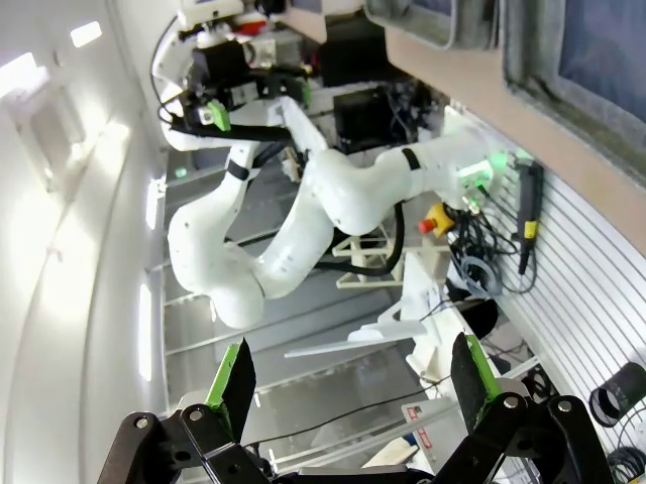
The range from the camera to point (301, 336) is three hundred thirty-six centimetres.
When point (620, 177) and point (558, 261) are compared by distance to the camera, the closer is point (620, 177).
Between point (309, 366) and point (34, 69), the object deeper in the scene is point (309, 366).
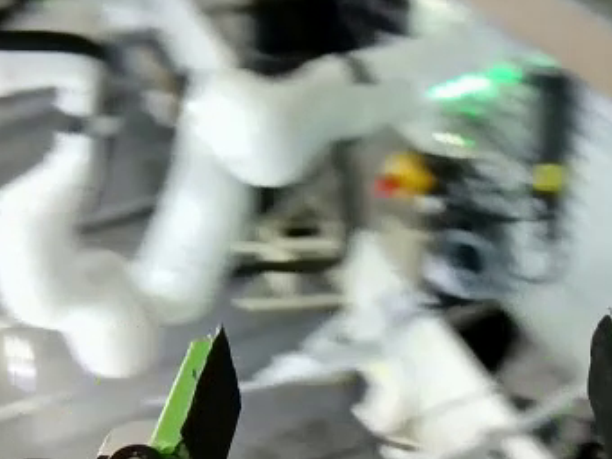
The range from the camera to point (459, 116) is ninety centimetres.
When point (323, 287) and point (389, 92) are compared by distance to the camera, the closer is point (389, 92).
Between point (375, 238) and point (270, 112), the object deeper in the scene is point (375, 238).
